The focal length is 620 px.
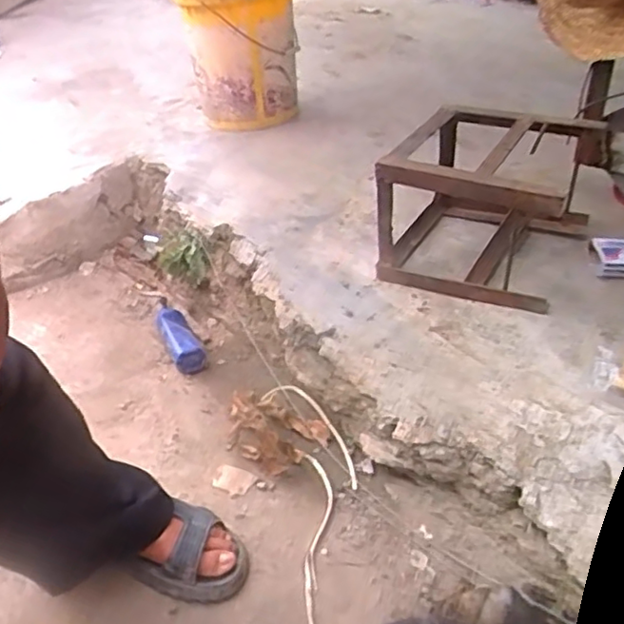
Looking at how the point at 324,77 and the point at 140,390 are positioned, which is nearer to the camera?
the point at 140,390

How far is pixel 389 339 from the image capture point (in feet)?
3.286

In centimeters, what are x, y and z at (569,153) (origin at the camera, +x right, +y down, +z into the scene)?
(53.8, -33.1, 130.4)

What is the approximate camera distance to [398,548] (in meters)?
0.899

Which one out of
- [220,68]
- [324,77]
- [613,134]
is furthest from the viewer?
[324,77]

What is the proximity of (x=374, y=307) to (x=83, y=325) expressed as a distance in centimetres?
69.6

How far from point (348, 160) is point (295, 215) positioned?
13.46 inches

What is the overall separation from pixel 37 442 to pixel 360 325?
20.81 inches

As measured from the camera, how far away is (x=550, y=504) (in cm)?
79.8

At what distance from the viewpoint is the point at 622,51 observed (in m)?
1.117

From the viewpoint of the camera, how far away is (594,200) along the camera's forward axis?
1302 millimetres

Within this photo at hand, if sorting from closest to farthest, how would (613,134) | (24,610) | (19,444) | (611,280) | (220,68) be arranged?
(19,444), (24,610), (611,280), (613,134), (220,68)

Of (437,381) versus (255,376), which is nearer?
(437,381)

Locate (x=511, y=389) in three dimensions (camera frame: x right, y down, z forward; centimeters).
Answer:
(28.3, 11.0, 88.6)

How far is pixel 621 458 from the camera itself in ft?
2.598

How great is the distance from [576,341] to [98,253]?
46.12 inches

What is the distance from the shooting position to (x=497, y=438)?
854 millimetres

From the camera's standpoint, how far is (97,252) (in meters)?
1.605

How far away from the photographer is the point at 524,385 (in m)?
0.883

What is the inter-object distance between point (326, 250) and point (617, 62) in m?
0.615

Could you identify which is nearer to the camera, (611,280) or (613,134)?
(611,280)

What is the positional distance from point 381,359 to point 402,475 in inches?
7.28

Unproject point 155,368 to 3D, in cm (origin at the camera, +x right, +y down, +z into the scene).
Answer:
(-31.5, 11.4, 125.6)
